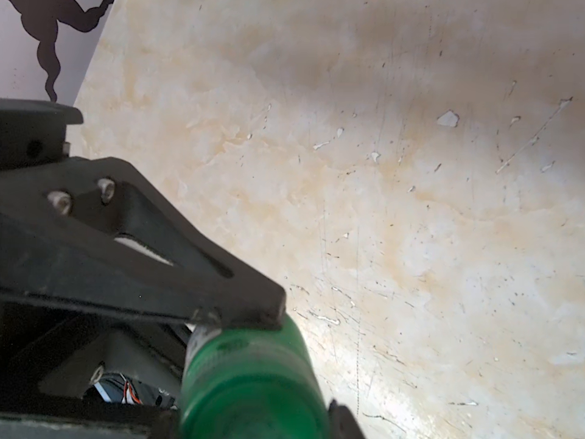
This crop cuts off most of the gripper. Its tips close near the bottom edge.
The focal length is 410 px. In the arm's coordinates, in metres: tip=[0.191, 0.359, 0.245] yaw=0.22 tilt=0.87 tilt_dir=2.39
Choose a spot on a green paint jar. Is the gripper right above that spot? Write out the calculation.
Green paint jar: at (255, 425)
Spot straight below the gripper: (249, 433)
Offset right in the image ≈ 0.006 m
Offset up in the image ≈ 0.004 m
Image right, in the arm's axes = (cos(yaw), sin(yaw)) = (cos(0.22), sin(0.22)) = (0.976, 0.218)
Image up, in the arm's axes = (-sin(yaw), cos(yaw)) = (-0.218, 0.976)
Move = offset right · image right + offset up · image up = 0.006 · (0.976, 0.218) + 0.004 · (-0.218, 0.976) = (0.005, 0.005) m
Goal = tip + move = (0.191, 0.359) + (0.005, 0.005) = (0.196, 0.364) m
Length of the move = √(0.005² + 0.005²) = 0.007 m
Lined up (within 0.02 m)? 0.007 < 0.02, so yes
